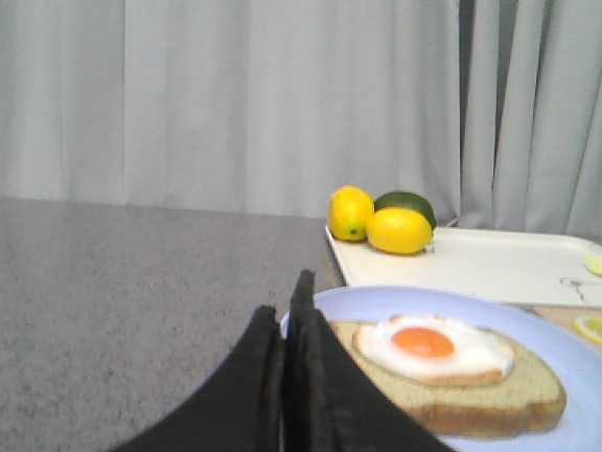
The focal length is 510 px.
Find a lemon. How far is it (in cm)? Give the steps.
Pixel: (400, 230)
Edge pixels: (367, 230), (432, 230)
Size in pixels = 432 - 367 = 65 px
True size ≈ 7.9 cm
Distance = focal length · true size / size in pixels = 510 · 7.9 / 65 = 62.0 cm
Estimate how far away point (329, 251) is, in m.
0.648
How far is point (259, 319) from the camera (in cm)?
11.7
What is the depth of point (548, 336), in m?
0.391
